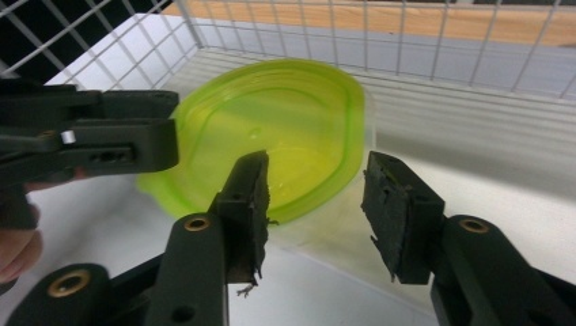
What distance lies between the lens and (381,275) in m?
0.149

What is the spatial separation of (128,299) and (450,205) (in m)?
0.158

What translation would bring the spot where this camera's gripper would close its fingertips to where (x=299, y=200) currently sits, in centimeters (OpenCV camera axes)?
(-0.4, 0.8, 0.2)

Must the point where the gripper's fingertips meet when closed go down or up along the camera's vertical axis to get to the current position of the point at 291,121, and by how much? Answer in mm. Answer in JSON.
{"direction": "up", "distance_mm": 28}

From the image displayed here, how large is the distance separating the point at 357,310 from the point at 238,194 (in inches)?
4.53

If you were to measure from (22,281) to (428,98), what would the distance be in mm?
317

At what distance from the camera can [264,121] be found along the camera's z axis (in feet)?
0.520

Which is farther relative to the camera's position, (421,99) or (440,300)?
(421,99)

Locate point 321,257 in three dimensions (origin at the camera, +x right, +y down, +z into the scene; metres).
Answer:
(0.019, 0.052, 0.162)

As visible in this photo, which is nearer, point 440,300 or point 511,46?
point 440,300

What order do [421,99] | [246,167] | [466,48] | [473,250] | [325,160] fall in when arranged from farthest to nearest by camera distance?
[466,48] > [421,99] > [325,160] > [246,167] > [473,250]

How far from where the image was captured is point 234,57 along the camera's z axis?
296 mm

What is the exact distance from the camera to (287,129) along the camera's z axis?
15.1cm

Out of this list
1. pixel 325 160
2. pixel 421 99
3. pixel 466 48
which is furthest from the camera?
pixel 466 48

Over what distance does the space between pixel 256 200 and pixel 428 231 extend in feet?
0.148

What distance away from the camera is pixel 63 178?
111 mm

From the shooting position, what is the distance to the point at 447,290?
68 millimetres

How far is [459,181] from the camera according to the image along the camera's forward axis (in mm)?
168

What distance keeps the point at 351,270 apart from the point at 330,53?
0.198 m

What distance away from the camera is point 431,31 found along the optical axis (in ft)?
0.959

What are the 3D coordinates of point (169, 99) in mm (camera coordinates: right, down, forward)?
(-67, -36, 168)

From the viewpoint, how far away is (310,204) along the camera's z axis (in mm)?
112

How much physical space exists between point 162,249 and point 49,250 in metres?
0.096

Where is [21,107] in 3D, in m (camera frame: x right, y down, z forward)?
(-0.133, -0.027, 0.147)

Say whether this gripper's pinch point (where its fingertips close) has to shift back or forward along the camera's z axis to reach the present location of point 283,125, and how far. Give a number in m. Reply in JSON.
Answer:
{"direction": "forward", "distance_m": 0.041}

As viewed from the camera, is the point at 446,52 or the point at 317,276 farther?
the point at 446,52

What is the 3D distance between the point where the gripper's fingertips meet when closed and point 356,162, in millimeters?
22
